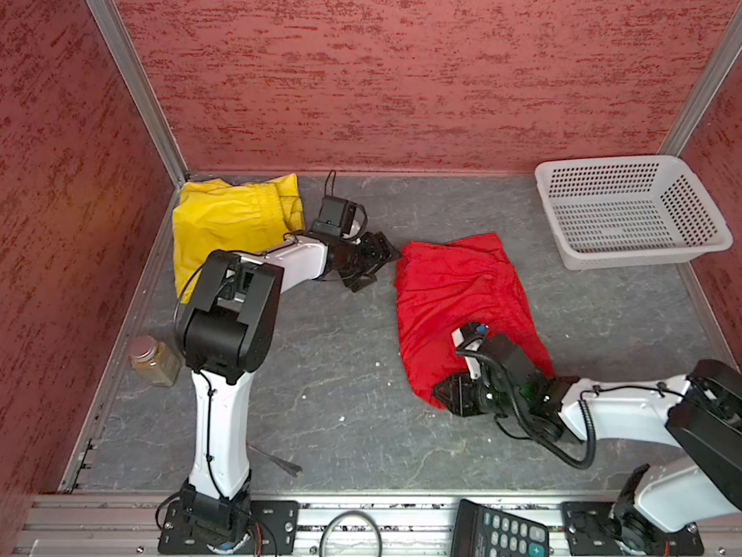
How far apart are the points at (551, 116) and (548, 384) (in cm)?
65.3
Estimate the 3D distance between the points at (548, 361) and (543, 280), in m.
0.18
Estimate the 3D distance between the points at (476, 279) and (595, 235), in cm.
33.0
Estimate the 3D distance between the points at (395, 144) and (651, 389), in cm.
81.3
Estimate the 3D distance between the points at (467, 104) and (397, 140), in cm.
19.3
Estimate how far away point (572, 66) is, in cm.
103.7
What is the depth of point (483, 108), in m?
1.12
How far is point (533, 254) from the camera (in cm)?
109.7
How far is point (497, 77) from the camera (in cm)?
105.9
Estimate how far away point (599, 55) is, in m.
1.02
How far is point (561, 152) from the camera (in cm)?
123.7
